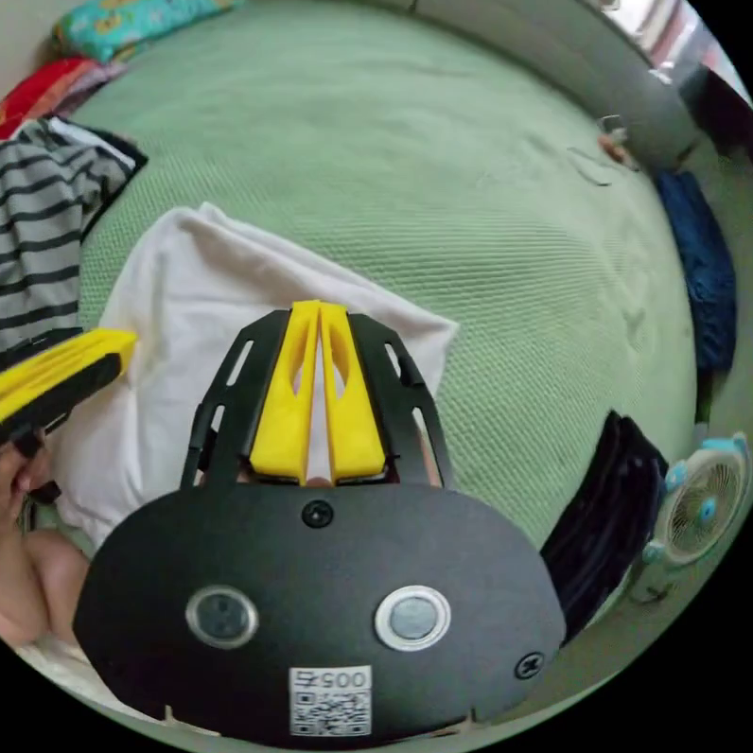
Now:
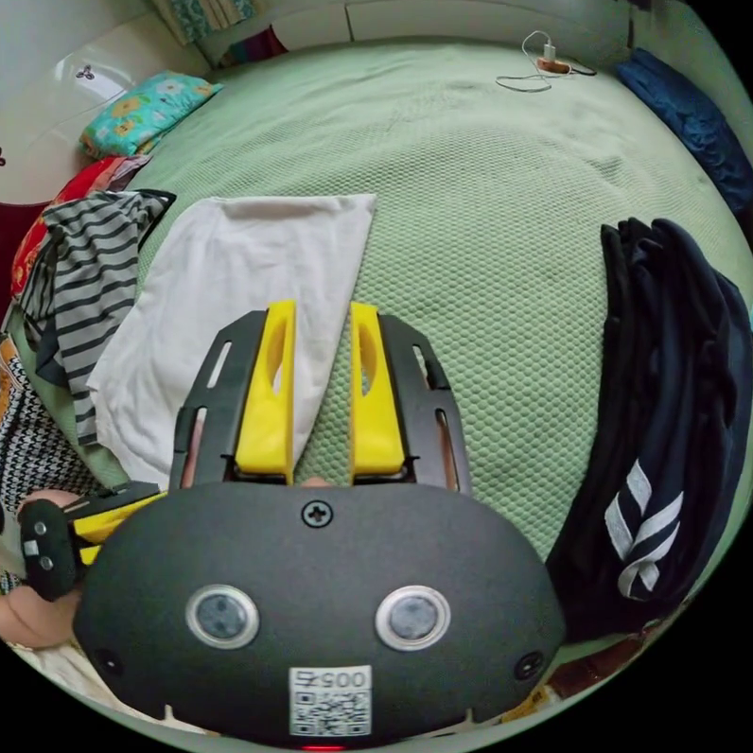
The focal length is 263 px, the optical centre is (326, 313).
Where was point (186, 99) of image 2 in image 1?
[196, 5]
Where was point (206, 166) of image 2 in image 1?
[201, 122]
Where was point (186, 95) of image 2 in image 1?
[198, 0]
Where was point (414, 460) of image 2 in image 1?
on the gripper
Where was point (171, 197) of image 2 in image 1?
[140, 160]
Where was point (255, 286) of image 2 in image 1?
hidden
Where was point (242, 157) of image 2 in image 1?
[261, 131]
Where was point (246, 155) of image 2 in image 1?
[267, 130]
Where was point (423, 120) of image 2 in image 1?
[506, 189]
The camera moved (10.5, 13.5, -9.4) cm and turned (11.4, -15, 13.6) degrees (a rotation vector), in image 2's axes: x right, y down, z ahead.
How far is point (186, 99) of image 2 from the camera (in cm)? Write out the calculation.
Same point in image 1: (196, 5)
Lens distortion: too large to triangulate
Estimated depth ~ 71.6 cm
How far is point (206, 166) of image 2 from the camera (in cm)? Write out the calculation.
Same point in image 1: (201, 122)
Lens distortion: too large to triangulate
Estimated depth ~ 43.0 cm
